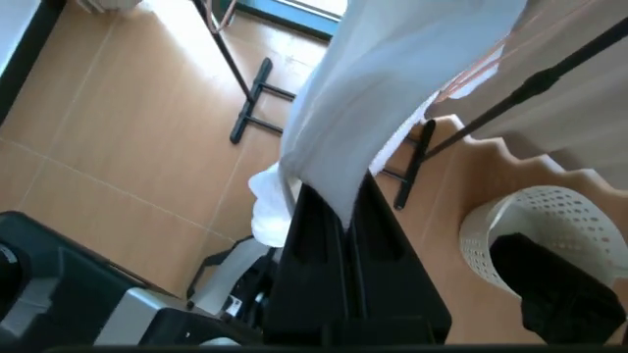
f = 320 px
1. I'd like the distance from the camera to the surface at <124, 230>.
4.5ft
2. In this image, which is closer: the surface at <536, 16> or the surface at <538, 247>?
the surface at <536, 16>
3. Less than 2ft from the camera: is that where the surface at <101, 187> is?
no
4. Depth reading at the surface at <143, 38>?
4.9ft
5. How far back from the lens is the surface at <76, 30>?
5.0ft
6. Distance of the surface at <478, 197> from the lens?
4.4ft
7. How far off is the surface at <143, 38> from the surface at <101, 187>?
2.4ft
